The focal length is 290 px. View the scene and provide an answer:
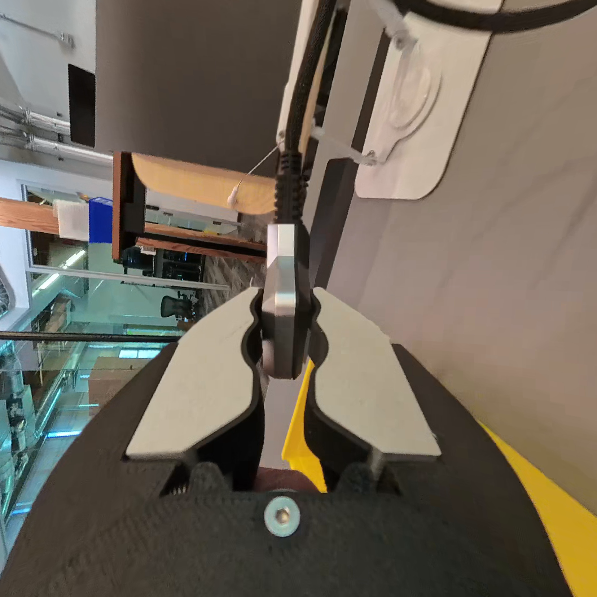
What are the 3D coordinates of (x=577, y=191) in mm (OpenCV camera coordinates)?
(204, -77, 230)

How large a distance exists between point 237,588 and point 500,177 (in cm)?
34.2

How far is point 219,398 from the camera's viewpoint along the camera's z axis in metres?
0.072

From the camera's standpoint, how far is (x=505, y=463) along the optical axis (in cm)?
6.1

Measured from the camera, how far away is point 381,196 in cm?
41.8

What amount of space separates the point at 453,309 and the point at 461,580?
11.76 inches

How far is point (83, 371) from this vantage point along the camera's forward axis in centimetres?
447.7

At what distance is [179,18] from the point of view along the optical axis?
326 millimetres

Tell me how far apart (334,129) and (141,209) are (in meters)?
1.294

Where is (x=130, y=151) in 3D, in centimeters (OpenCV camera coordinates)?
(-22.2, -19.1, 38.3)

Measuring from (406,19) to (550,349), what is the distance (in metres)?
0.443

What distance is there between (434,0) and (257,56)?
0.240m

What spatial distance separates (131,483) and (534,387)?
288 mm

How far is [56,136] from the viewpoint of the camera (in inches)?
136.03

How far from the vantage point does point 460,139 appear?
322mm

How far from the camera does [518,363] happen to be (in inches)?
9.79

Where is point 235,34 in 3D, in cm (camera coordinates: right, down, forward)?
(-6.5, -25.9, 30.1)

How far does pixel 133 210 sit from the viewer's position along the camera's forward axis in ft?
4.845
